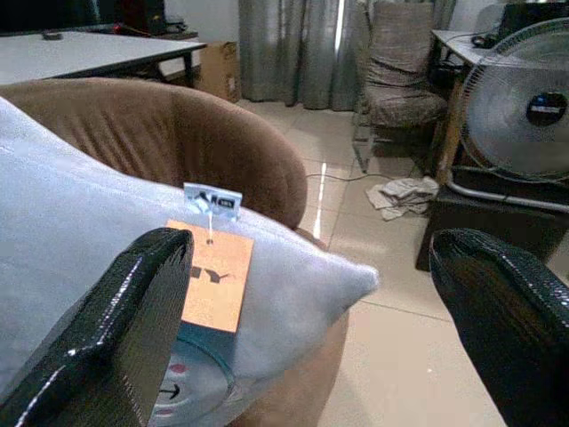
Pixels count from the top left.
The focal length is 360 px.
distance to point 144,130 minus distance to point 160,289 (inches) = 28.4
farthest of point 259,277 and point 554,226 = point 554,226
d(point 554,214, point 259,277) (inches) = 45.6
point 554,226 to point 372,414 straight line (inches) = 29.4
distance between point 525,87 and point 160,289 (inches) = 47.2
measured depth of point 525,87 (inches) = 39.1
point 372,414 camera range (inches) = 33.7
